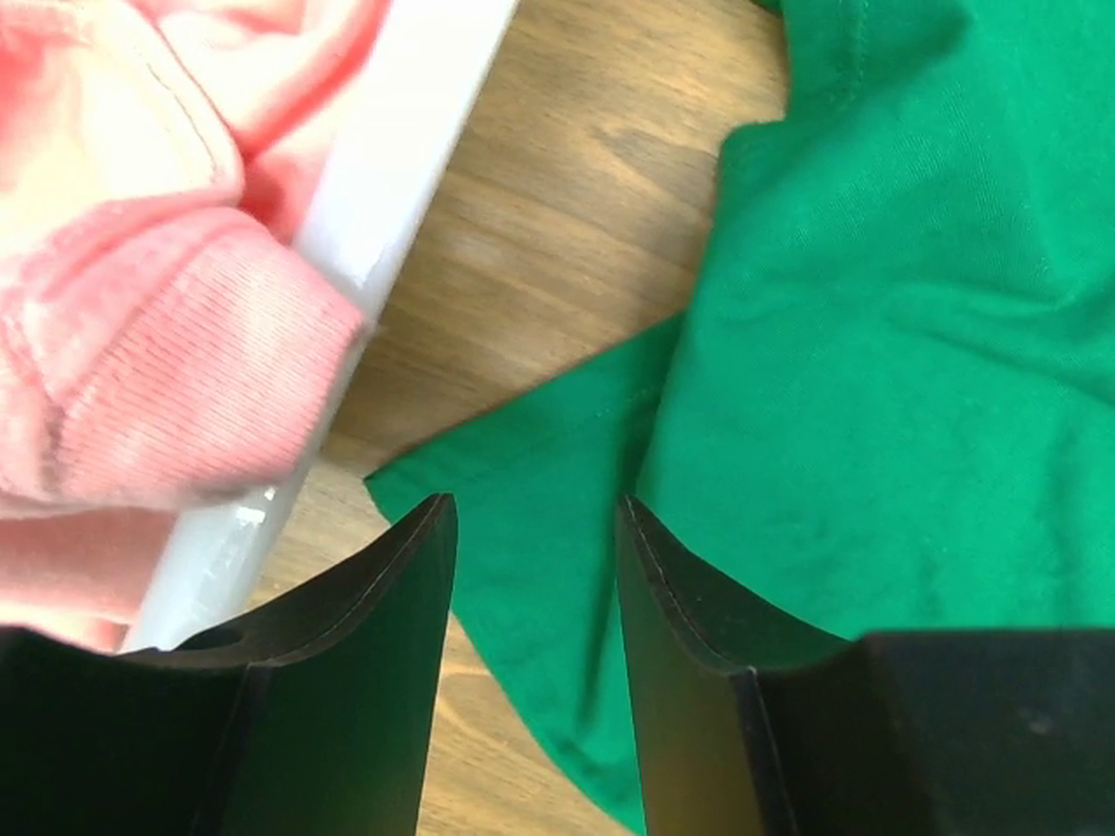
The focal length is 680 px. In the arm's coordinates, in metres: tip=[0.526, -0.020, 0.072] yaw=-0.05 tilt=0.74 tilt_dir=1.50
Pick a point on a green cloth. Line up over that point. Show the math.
Green cloth: at (868, 425)
Going straight down, the gripper lands at: (536, 466)
Error right in the picture ≈ 0.096 m
Error up in the picture ≈ 0.013 m
Picture right, in the arm's axes = (cos(yaw), sin(yaw)) = (cos(-0.05), sin(-0.05)) = (0.999, -0.050)
Picture up, in the arm's axes = (-sin(yaw), cos(yaw)) = (0.050, 0.999)
Move = error right × picture right + error up × picture up = 0.096 × (0.999, -0.050) + 0.013 × (0.050, 0.999) = (0.097, 0.008) m
Target = tip + move = (0.526, -0.020) + (0.097, 0.008) = (0.623, -0.012) m
Length of the move = √(0.097² + 0.008²) = 0.097 m
Lined up to begin with (within 0.02 m)? 0.097 ≥ 0.02, so no
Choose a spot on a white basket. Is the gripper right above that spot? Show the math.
White basket: at (436, 47)
Going straight down, the gripper lands at: (536, 466)
Error right in the picture ≈ -0.011 m
Error up in the picture ≈ 0.075 m
Picture right, in the arm's axes = (cos(yaw), sin(yaw)) = (cos(-0.05), sin(-0.05)) = (0.999, -0.050)
Picture up, in the arm's axes = (-sin(yaw), cos(yaw)) = (0.050, 0.999)
Move = error right × picture right + error up × picture up = -0.011 × (0.999, -0.050) + 0.075 × (0.050, 0.999) = (-0.007, 0.075) m
Target = tip + move = (0.526, -0.020) + (-0.007, 0.075) = (0.519, 0.055) m
Length of the move = √((-0.007)² + 0.075²) = 0.075 m
Lined up (within 0.02 m)? 0.075 ≥ 0.02, so no
